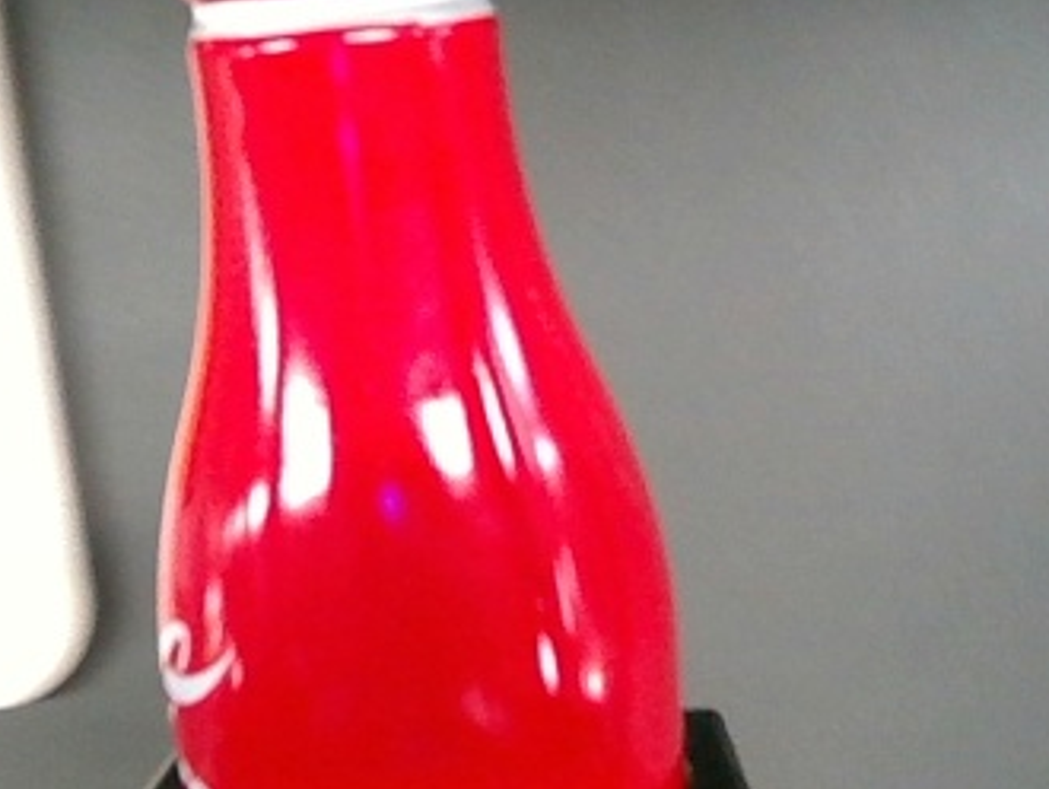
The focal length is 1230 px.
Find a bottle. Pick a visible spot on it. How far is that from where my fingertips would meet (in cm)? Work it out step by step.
Where the fingertips would meet: pixel (449, 767), depth ≈ 15.5 cm
Bottle: pixel (418, 599), depth ≈ 10.1 cm
Ahead = object depth - fingertip depth = 10.1 - 15.5 = -5.4 cm
Right of the fingertips ≈ 0.1 cm
Down from the fingertips ≈ -3.2 cm
Distance = √(ahead² + right² + down²) = √((-5.4)² + 0.1² + (-3.2)²) = 6.3 cm
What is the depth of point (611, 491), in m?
0.11
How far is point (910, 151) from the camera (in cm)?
39.1
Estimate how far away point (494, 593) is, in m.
0.10
